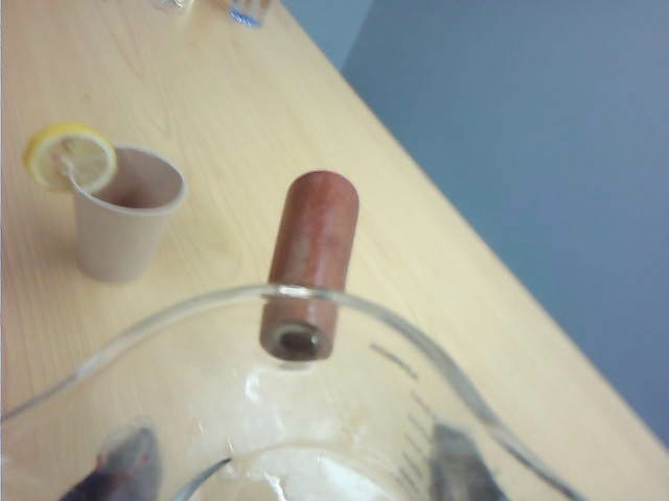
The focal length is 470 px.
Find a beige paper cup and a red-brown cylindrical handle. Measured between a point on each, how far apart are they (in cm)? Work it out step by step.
Beige paper cup: pixel (121, 219), depth ~ 32.1 cm
Red-brown cylindrical handle: pixel (317, 230), depth ~ 10.2 cm
Gap in the image plane ~ 14.3 cm
Depth gap = 32.1 - 10.2 = 21.9 cm
Total distance = sqrt(gap in the image plane**2 + depth gap**2) = sqrt(14.3**2 + 21.9**2) = 26.2 cm
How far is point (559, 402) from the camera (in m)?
0.510
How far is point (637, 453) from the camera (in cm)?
50.2
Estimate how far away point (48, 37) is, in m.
0.573
